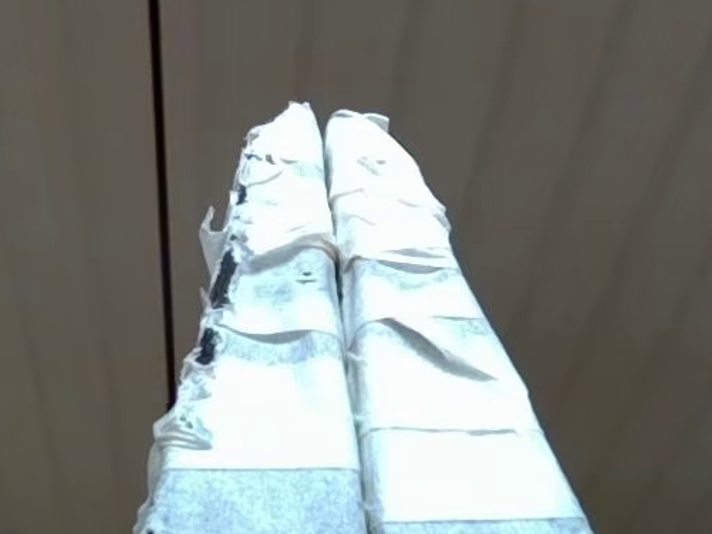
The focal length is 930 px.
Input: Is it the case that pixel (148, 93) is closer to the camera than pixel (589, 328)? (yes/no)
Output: Yes.
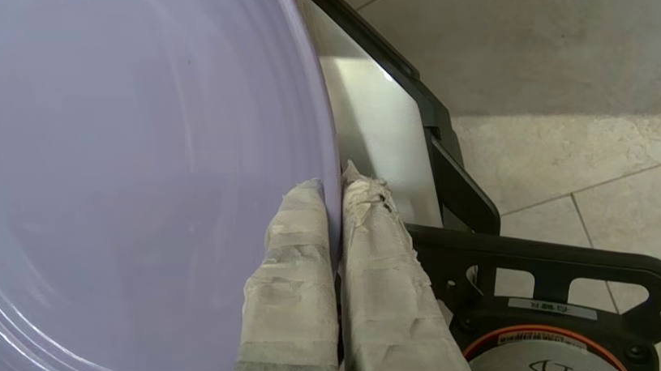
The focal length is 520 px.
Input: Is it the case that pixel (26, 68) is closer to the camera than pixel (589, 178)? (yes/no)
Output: Yes.
